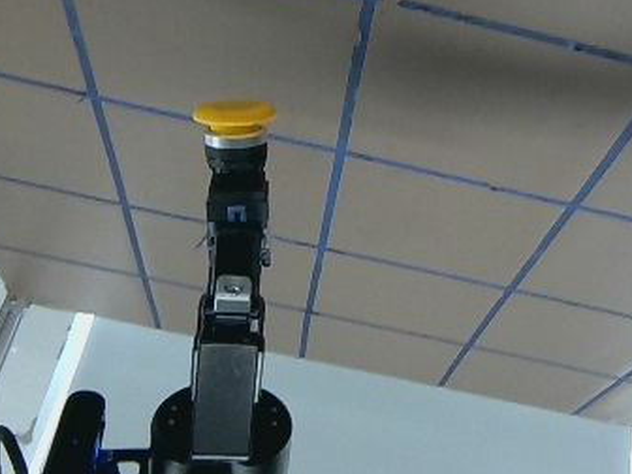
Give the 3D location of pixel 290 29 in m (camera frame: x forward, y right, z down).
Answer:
(0.686, -0.021, -0.164)

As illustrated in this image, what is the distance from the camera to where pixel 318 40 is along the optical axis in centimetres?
68.9

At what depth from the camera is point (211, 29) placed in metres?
0.710

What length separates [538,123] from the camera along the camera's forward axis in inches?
28.08

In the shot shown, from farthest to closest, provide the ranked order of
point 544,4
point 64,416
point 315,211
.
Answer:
1. point 315,211
2. point 544,4
3. point 64,416

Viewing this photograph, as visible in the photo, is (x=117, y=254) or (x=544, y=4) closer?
(x=544, y=4)

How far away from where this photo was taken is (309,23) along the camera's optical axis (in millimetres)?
674

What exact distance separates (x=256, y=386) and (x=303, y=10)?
354mm

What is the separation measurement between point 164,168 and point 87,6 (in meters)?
0.254

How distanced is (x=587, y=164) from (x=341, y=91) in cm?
22.8

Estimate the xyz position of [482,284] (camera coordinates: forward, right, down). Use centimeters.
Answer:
(102.6, 19.7, 5.8)

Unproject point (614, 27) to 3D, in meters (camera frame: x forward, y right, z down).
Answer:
(0.598, 0.214, -0.151)

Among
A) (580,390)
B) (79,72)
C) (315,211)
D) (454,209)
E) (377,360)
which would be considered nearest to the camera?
(79,72)

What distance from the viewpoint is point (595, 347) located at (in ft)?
3.632

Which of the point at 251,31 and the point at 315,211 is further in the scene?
the point at 315,211

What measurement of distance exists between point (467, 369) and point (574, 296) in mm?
325

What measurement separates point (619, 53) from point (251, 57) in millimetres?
302

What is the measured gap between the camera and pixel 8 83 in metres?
0.862

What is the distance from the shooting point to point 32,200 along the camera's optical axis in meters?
1.100

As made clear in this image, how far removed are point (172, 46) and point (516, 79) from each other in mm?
289

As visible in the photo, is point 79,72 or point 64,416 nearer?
point 64,416

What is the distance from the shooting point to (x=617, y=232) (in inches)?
33.06

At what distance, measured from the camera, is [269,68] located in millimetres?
739
